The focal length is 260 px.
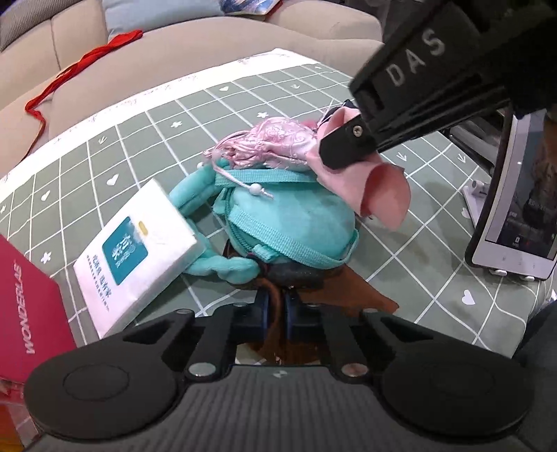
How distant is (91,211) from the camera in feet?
0.66

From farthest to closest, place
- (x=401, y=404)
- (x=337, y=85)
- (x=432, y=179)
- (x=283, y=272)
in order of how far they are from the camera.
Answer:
(x=337, y=85), (x=432, y=179), (x=283, y=272), (x=401, y=404)

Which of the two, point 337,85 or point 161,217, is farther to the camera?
point 337,85

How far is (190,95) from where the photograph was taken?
0.32m

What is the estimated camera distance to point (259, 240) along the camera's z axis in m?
0.15

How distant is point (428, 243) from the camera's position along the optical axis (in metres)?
0.20

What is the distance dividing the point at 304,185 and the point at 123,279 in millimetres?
132

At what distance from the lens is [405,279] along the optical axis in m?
0.18

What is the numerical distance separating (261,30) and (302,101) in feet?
1.55

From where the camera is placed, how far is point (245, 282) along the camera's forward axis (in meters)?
0.15

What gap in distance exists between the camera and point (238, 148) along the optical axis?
164 millimetres

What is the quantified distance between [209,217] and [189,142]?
109 millimetres

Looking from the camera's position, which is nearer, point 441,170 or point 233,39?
point 441,170

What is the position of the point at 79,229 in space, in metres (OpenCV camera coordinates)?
(-0.184, -0.001, 0.188)

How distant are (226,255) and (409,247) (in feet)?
0.47

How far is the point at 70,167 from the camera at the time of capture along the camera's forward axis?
0.23 m

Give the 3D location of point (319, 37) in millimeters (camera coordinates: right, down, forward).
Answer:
(118, -575, 604)
